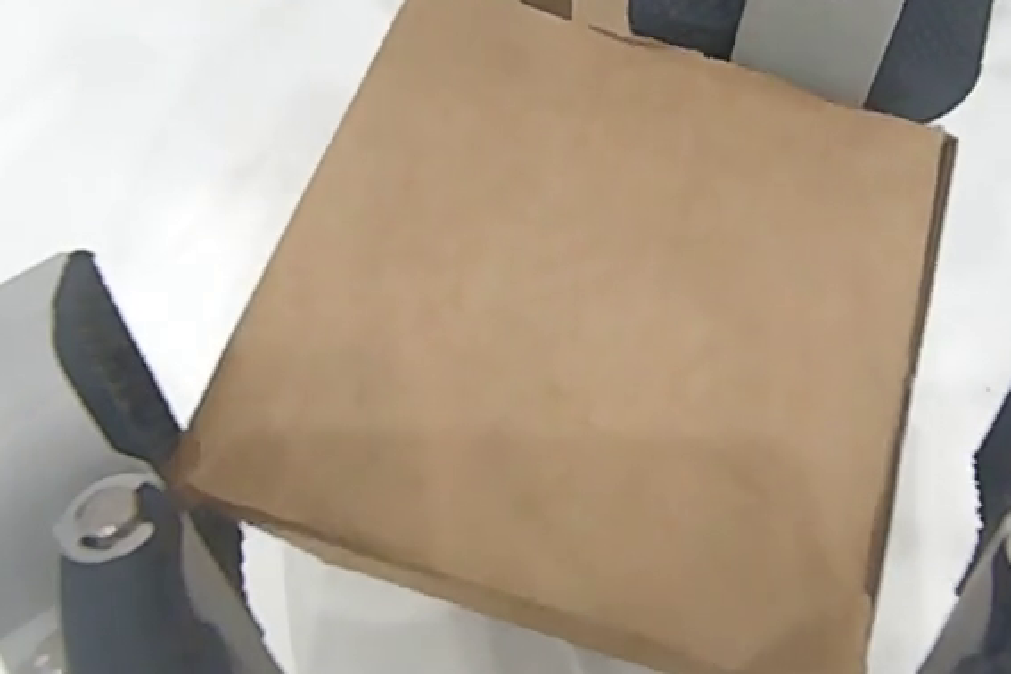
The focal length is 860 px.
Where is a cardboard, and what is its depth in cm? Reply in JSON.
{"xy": [576, 339], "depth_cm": 10.4}
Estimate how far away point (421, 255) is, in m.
0.105
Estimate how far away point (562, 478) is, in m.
0.097
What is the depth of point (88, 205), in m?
0.199
